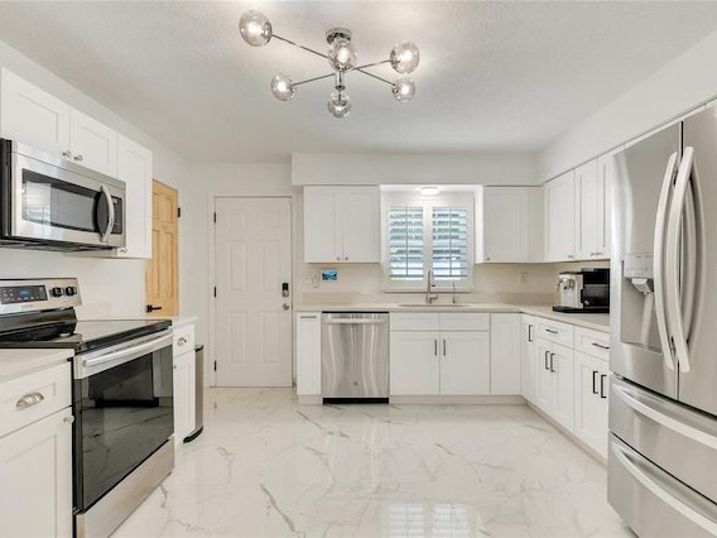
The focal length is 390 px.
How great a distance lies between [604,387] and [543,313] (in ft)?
2.91

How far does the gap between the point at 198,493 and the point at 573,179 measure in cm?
351

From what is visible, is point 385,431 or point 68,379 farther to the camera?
point 385,431

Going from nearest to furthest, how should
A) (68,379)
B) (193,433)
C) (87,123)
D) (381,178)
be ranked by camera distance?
(68,379) → (87,123) → (193,433) → (381,178)

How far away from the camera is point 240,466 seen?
2.43 meters

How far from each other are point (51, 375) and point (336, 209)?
9.11 feet

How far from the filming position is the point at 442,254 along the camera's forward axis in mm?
4193

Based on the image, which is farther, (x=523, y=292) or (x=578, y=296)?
(x=523, y=292)

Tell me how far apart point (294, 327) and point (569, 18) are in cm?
343

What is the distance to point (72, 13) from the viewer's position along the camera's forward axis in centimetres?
177

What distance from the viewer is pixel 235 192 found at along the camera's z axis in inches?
167

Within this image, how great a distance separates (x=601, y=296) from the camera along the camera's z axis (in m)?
3.06

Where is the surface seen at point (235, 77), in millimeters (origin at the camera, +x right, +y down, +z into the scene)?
(-732, -1139, 2339)

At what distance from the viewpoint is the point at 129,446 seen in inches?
74.3

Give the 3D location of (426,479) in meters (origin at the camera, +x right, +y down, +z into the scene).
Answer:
(0.39, 1.22, 2.28)

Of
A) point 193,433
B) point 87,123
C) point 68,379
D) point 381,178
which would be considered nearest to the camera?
point 68,379

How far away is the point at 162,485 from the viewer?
2213mm

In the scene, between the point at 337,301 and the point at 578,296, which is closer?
the point at 578,296

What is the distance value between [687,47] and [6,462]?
3.44m

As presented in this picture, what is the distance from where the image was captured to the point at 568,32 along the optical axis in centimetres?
189

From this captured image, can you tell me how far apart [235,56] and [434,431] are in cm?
282

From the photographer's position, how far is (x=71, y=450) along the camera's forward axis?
1.54 metres

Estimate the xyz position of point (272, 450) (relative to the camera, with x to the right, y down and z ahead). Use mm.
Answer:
(-587, 1230, 2666)
